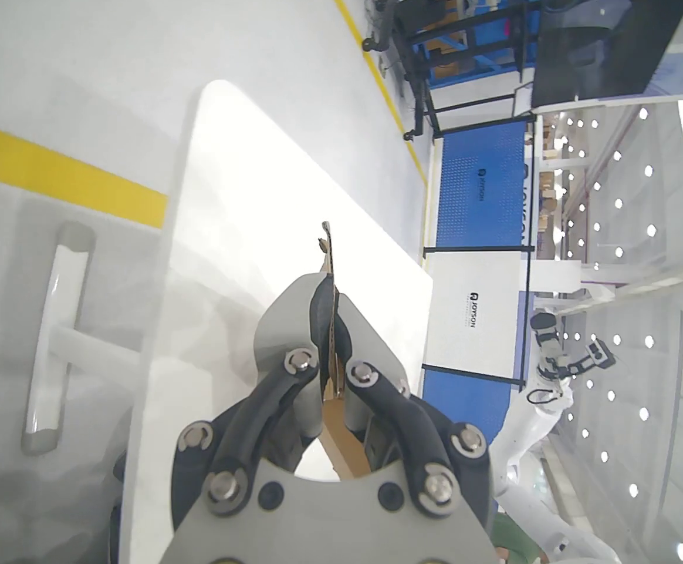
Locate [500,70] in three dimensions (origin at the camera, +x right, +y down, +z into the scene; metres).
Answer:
(1.524, -2.019, 2.686)

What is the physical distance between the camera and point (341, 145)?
5.413 feet

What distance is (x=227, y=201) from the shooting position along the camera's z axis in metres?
0.220

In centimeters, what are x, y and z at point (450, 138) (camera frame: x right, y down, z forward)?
(140.5, -184.0, 367.2)

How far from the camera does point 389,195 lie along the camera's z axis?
2.405 meters

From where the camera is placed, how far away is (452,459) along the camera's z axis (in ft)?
0.215

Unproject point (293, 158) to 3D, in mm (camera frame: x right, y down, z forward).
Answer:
(-49, -124, 287)

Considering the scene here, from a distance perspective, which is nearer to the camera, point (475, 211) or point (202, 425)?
point (202, 425)

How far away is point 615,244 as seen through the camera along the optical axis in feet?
13.278

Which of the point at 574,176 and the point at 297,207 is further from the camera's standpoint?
the point at 574,176

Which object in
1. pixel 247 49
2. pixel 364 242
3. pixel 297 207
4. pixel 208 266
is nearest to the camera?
pixel 208 266

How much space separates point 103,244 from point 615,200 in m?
5.857

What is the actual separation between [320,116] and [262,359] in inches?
63.32

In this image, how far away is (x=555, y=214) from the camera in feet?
14.284

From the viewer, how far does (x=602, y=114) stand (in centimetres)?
361.8

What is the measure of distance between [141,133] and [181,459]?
91.8 cm

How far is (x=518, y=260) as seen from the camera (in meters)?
3.063

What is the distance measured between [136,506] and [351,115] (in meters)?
1.968

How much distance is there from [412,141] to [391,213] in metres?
0.968

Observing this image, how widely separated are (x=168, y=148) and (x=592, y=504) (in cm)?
760.3

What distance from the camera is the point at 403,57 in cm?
213.5

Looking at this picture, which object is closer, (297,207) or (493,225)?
(297,207)

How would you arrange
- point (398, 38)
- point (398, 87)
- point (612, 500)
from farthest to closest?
point (612, 500), point (398, 87), point (398, 38)
